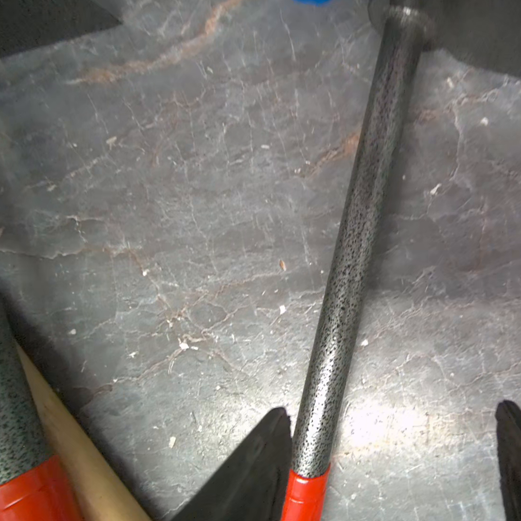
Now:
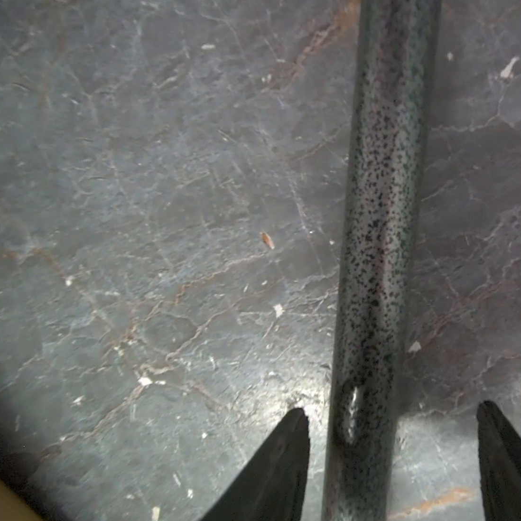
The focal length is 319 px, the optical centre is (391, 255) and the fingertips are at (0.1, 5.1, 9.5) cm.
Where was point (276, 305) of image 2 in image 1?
[281, 306]
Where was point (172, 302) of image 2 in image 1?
[213, 296]
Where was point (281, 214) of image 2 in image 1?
[293, 250]
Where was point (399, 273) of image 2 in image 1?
[358, 293]
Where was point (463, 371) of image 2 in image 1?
[392, 361]
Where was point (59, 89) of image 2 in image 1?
[166, 154]
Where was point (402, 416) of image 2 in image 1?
[351, 387]
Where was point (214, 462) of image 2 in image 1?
[221, 407]
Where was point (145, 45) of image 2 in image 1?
[227, 139]
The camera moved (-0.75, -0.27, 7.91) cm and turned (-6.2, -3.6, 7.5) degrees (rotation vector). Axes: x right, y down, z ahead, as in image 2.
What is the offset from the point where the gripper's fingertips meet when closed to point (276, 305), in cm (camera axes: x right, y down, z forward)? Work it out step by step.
Match in image 1: (281, 306)
Lens distortion: small
Corrected for the turn = (281, 306) rotated by (6.2, 3.6, -7.5) degrees = (309, 283)
Shift in x = 309 - 276 = 33 px
Pixels from centre = 309 - 391 = -82 px
Depth = (focal length * move right - pixels from centre * move ahead) / shift = (319 * (-0.75) - (-82) * 7.91) / 33 = (-239.25 - (-648.62)) / 33 = 409.37 / 33 = 12.4 cm
Right of the camera = (x - centre x) * depth / focal length = (276 - 391) * 12.4 / 319 = -4.5 cm
Down from the camera = (y - centre y) * depth / focal length = (305 - 255) * 12.4 / 319 = 1.9 cm
Offset = (right, down, depth) - fingertips = (-4.5, 1.9, 12.4) - (0.1, 5.1, 9.5) = (-4.6, -3.2, 2.9) cm
Would the fingertips close on that exact spot? no
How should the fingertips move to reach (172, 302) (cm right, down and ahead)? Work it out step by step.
Match in image 1: (213, 296)
Lens distortion: small
Corrected for the turn = (213, 296) rotated by (6.2, 3.6, -7.5) degrees = (245, 281)
Shift in x = 245 - 172 = 73 px
Pixels from centre = 245 - 391 = -146 px
Depth = (focal length * move right - pixels from centre * move ahead) / shift = (319 * (-0.75) - (-146) * 7.91) / 73 = (-239.25 - (-1154.86)) / 73 = 915.61 / 73 = 12.5 cm
Right of the camera = (x - centre x) * depth / focal length = (172 - 391) * 12.5 / 319 = -8.6 cm
Down from the camera = (y - centre y) * depth / focal length = (302 - 255) * 12.5 / 319 = 1.8 cm
Offset = (right, down, depth) - fingertips = (-8.6, 1.8, 12.5) - (0.1, 5.1, 9.5) = (-8.7, -3.3, 3.0) cm
Would the fingertips close on that exact spot? no
